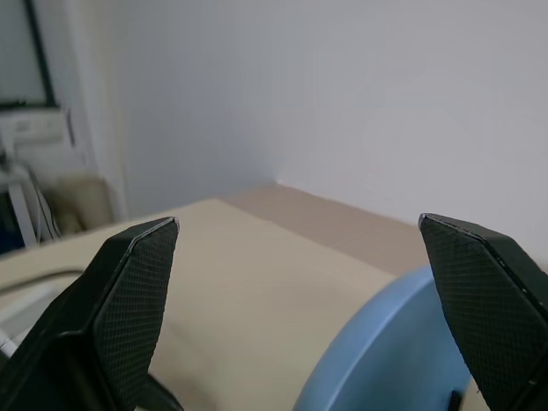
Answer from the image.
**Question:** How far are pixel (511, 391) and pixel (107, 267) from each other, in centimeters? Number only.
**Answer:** 8.0

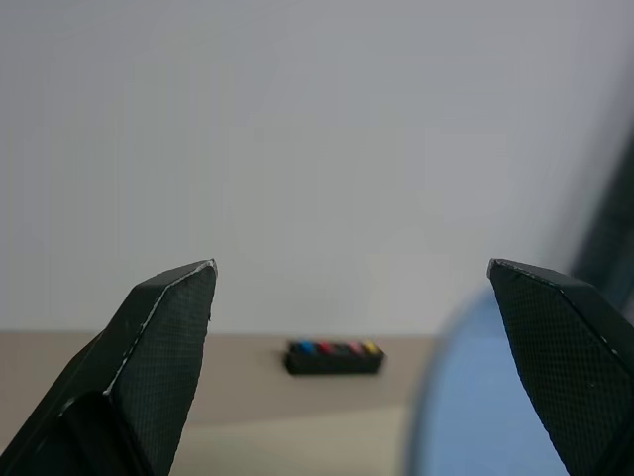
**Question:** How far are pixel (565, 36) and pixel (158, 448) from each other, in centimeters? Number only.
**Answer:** 100.3

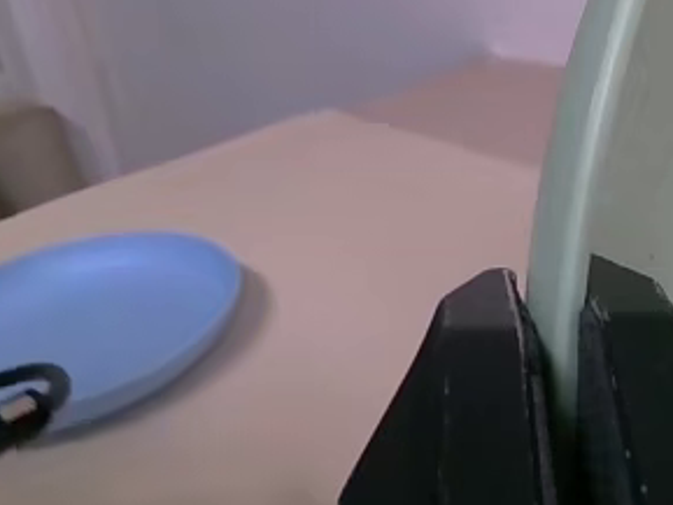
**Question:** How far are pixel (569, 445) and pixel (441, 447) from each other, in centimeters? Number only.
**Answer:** 1.4

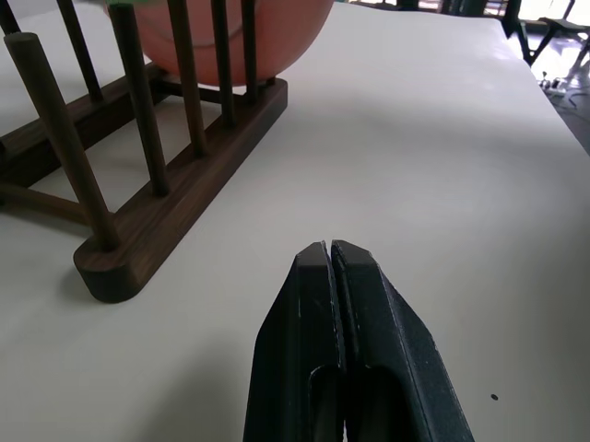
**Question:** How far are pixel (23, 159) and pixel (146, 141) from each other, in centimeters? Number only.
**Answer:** 9.0

